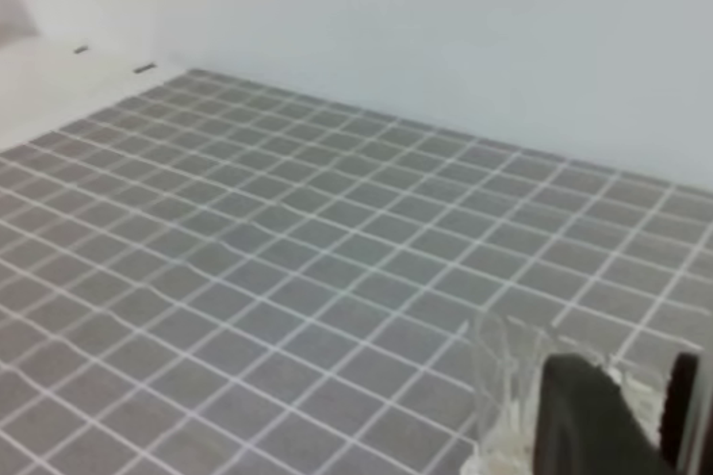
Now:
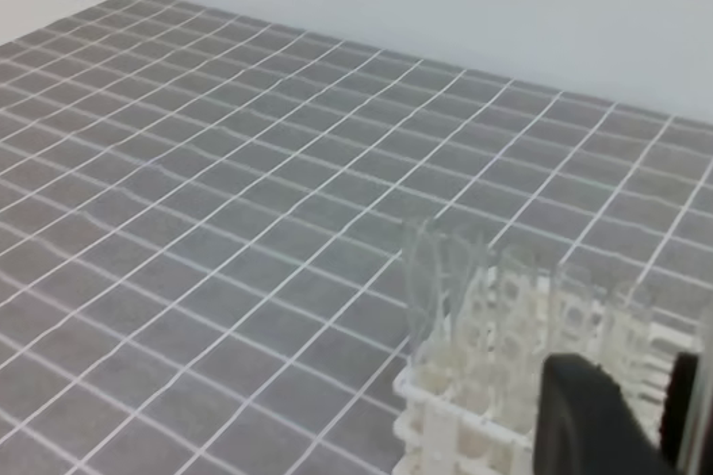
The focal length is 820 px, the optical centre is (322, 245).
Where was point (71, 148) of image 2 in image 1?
[138, 222]
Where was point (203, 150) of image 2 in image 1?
[263, 226]
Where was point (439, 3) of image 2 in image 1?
[493, 85]
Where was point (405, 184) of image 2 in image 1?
[462, 263]
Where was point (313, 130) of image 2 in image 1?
[370, 207]
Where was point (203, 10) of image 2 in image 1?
[263, 88]
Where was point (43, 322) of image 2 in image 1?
[111, 393]
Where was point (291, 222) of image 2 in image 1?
[350, 299]
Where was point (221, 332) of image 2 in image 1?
[283, 408]
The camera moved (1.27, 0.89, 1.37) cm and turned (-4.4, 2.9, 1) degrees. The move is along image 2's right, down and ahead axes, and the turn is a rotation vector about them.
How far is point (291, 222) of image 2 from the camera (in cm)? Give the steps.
In image 1: (350, 299)
Lens distortion: small
With the camera's turn undone = (350, 299) rotated by (4.4, -2.9, -1) degrees = (309, 236)
Disparity in x = 309 - 291 = 18 px
Pixels from centre = 309 - 322 = -13 px
Depth = (focal length * move right - pixels from centre * move ahead) / disparity = (820 * 1.27 - (-13) * 1.37) / 18 = (1041.4 - (-17.81)) / 18 = 1059.21 / 18 = 58.8 cm
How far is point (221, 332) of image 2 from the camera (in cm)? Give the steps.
In image 1: (283, 408)
Lens distortion: small
With the camera's turn undone = (283, 408) rotated by (4.4, -2.9, -1) degrees = (244, 345)
Disparity in x = 244 - 221 = 23 px
Pixels from centre = 244 - 322 = -78 px
Depth = (focal length * move right - pixels from centre * move ahead) / disparity = (820 * 1.27 - (-78) * 1.37) / 23 = (1041.4 - (-106.86)) / 23 = 1148.26 / 23 = 49.9 cm
